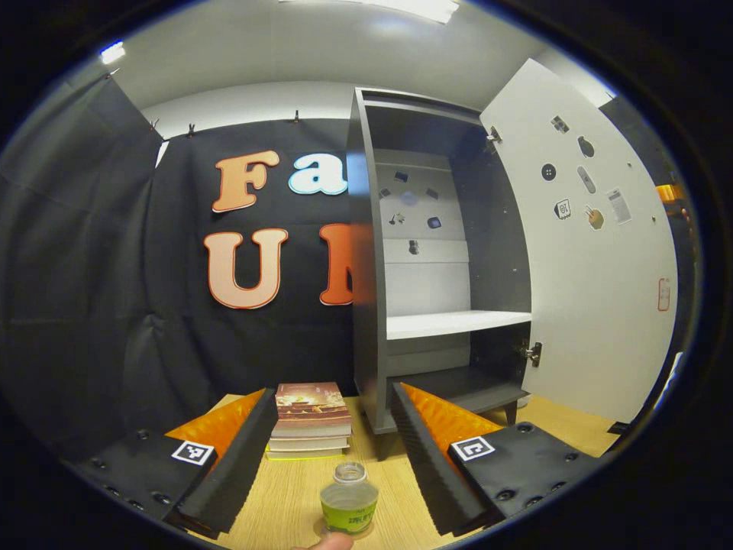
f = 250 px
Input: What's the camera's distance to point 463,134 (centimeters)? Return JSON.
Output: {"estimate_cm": 60.0}
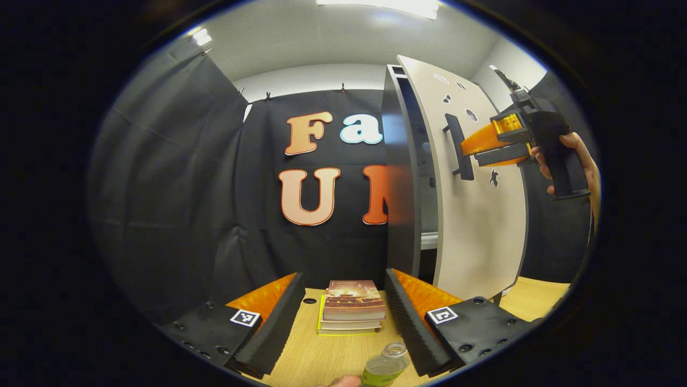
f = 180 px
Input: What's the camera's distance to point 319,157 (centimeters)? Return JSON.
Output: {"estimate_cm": 83.6}
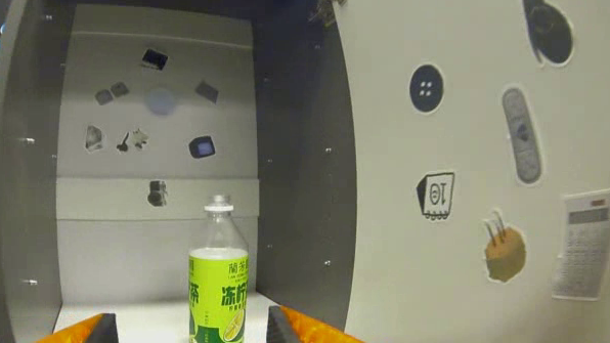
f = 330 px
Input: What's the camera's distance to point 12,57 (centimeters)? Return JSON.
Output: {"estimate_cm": 16.8}
